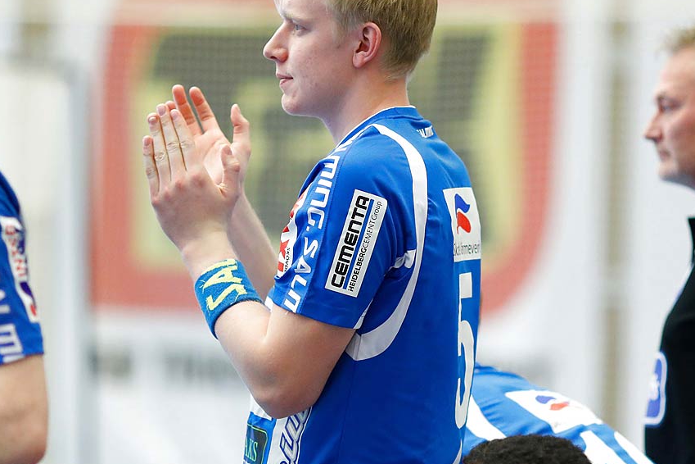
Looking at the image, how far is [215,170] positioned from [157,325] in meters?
17.8

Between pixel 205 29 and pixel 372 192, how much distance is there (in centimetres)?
1862

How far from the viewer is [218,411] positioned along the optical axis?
2292 cm

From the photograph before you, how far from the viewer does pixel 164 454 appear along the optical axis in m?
23.2

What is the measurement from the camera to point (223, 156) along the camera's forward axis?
19.2 feet

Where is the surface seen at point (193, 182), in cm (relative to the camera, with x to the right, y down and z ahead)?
(-30, -10, 577)

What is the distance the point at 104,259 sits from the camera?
24.1 m

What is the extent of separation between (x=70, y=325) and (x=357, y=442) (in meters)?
17.8

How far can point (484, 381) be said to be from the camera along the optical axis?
745cm

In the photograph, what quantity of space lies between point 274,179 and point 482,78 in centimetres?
182

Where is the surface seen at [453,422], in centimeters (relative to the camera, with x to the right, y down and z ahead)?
(22, 39, 600)

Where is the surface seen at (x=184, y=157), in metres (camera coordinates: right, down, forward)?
(-0.32, -0.15, 5.84)

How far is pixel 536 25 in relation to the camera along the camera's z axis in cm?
2332

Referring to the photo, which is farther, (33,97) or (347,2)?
(33,97)

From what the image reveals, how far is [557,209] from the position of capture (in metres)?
22.9

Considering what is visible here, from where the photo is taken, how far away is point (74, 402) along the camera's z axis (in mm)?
22912

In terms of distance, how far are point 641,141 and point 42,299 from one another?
473 centimetres

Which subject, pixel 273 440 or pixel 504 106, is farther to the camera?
pixel 504 106

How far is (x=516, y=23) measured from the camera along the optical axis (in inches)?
921

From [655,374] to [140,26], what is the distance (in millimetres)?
16465

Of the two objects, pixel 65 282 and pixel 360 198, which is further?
pixel 65 282
